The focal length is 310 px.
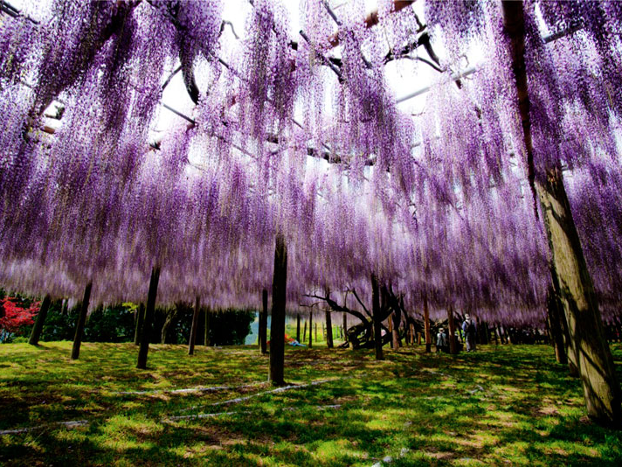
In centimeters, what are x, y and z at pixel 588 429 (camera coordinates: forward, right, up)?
(390, 353, -249)

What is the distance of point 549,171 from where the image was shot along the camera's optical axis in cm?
495

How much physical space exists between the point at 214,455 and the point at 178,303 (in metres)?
18.5

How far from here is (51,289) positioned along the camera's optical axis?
14.6 m

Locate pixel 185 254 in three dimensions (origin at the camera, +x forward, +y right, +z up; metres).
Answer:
(10.09, -3.95, -0.65)

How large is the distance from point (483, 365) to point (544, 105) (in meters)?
8.82

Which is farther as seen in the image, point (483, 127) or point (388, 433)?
point (483, 127)

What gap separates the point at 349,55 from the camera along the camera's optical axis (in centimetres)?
436

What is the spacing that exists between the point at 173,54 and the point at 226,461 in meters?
4.58

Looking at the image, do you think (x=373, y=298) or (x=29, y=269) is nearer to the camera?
(x=373, y=298)

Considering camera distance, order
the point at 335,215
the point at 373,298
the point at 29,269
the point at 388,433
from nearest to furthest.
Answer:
the point at 388,433
the point at 335,215
the point at 373,298
the point at 29,269

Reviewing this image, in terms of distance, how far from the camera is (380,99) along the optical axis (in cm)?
503

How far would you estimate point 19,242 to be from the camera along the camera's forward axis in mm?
10010

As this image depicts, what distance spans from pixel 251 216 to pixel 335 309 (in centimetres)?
868

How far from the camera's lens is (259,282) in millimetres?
13406

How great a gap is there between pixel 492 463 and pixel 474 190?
6359 millimetres

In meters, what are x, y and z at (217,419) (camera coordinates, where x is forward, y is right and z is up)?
(4.73, -1.38, -2.76)

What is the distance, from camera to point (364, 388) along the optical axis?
7.09 metres

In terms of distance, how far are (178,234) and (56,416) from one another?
4909 millimetres

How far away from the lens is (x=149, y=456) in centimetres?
336

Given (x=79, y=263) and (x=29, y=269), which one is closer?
(x=79, y=263)

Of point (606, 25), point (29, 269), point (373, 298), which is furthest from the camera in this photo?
point (29, 269)

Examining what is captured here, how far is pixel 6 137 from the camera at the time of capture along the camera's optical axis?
5.93m
